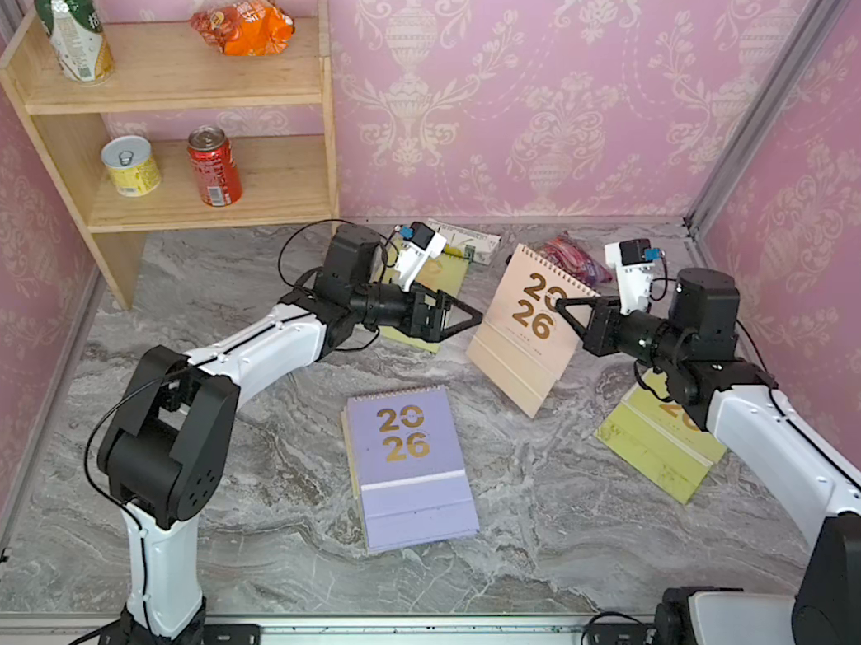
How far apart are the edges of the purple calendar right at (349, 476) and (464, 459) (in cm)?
16.4
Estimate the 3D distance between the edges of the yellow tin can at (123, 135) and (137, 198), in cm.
10.3
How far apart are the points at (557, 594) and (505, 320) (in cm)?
37.0
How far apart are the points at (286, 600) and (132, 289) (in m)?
0.61
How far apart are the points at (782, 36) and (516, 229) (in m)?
0.52
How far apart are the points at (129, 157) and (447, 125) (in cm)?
53.5
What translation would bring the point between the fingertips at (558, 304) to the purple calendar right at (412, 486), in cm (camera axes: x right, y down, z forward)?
-20.1, 25.5, 0.8
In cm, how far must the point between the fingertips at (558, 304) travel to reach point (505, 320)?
9.0
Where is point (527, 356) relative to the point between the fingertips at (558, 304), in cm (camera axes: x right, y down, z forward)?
-3.3, 7.7, 4.1
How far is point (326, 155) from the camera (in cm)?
85.0
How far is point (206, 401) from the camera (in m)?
0.51
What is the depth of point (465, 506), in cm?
84.1
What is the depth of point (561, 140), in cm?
111.3
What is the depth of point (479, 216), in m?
1.26
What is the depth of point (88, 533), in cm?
85.4
